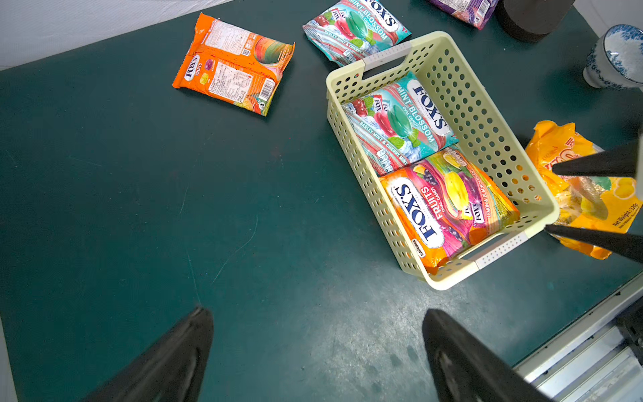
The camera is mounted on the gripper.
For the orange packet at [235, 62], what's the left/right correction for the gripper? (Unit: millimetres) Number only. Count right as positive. -135
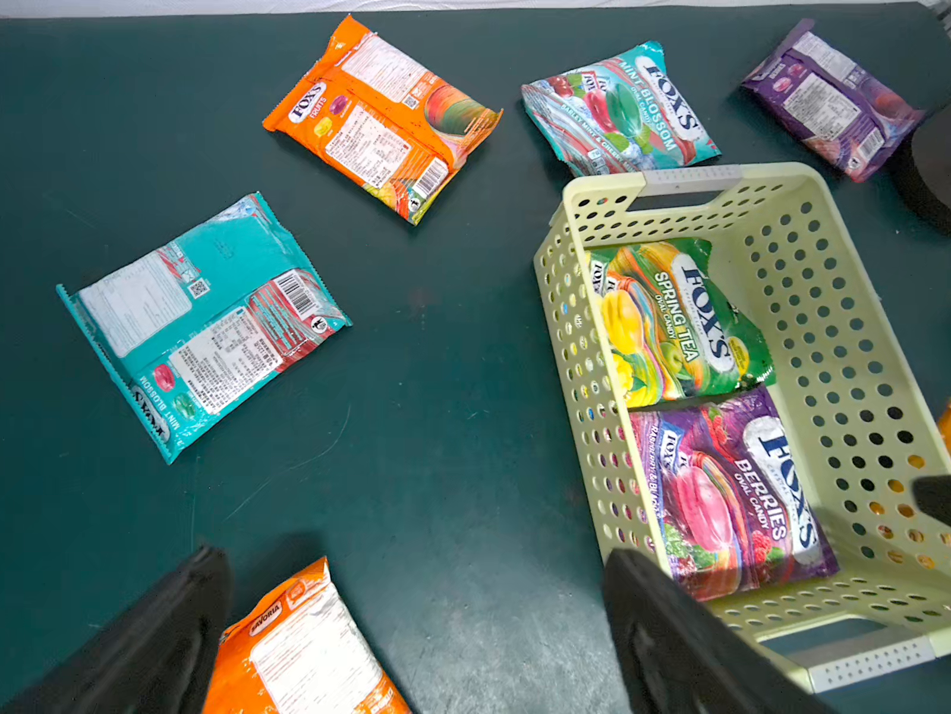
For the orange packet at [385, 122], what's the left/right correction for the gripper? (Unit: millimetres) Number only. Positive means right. -27
